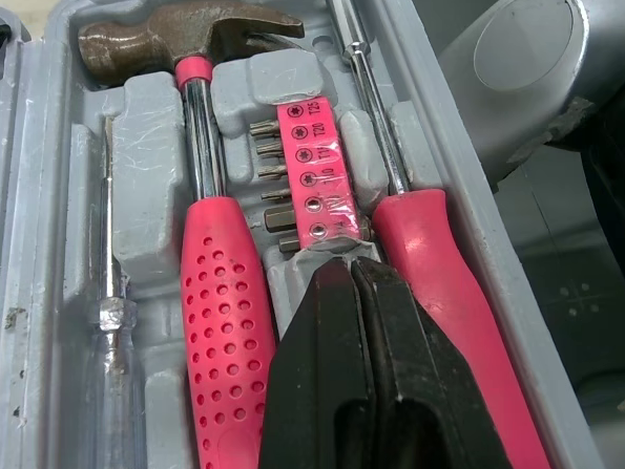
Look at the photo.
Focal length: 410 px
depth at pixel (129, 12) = 13.7 cm
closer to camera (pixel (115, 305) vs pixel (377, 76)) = pixel (115, 305)
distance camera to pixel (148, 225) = 11.1 cm
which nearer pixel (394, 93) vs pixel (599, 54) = pixel (394, 93)
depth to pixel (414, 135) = 12.1 cm
